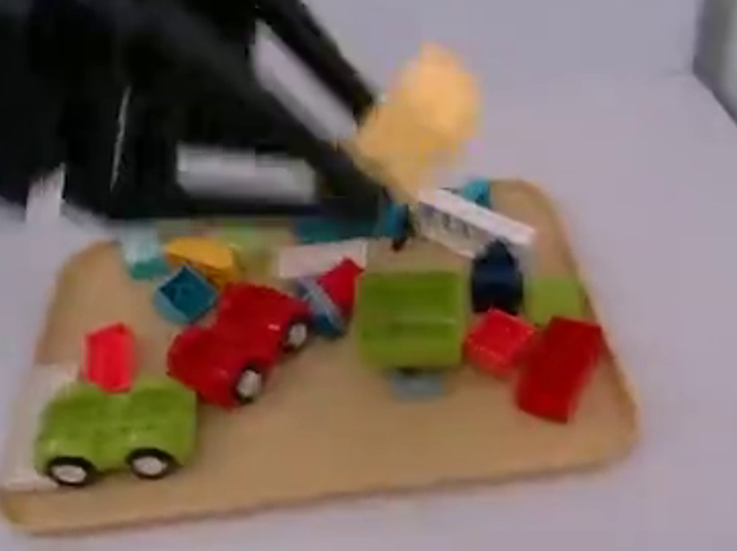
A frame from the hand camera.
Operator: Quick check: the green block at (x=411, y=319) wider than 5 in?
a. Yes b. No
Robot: b.
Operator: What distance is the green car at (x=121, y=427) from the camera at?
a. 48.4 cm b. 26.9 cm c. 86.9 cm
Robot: a.
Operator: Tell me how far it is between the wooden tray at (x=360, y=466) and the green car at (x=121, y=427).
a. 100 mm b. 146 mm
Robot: b.
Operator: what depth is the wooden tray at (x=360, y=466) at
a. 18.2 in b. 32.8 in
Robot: a.
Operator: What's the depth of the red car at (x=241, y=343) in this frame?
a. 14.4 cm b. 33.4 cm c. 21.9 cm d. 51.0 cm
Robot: d.
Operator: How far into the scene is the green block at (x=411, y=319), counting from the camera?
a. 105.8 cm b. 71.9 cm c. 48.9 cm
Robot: c.
